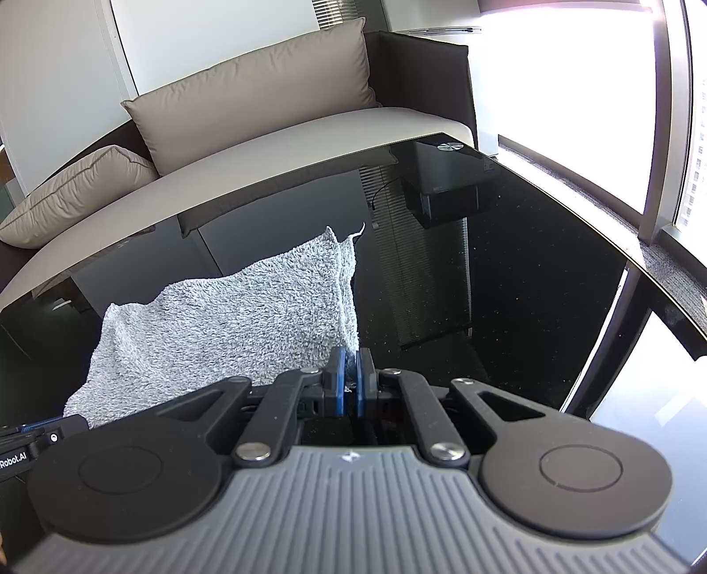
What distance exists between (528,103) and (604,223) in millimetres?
622

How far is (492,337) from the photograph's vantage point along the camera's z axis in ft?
0.599

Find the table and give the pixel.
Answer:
(507, 286)

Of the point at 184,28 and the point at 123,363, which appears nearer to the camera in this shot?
the point at 123,363

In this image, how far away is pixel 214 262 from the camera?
1.098 feet

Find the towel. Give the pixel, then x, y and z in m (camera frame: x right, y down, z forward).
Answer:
[229,326], at (-0.075, 0.028, 0.192)

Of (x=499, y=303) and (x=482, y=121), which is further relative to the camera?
(x=482, y=121)

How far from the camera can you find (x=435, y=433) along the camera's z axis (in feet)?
0.205

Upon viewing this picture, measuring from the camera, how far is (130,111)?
93.9 centimetres

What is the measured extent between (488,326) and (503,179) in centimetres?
21.3

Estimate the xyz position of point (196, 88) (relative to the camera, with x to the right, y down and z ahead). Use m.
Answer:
(-0.555, -0.692, 0.938)

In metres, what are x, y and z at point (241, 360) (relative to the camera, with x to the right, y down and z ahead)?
(-0.061, 0.044, 0.172)

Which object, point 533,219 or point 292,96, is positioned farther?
point 292,96

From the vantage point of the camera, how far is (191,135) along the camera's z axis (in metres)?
1.019

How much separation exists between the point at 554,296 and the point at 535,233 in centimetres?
7.5

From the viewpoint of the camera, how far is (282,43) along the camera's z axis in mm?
937

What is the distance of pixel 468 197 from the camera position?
12.30 inches

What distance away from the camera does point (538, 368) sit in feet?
0.515

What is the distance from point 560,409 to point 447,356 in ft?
0.240
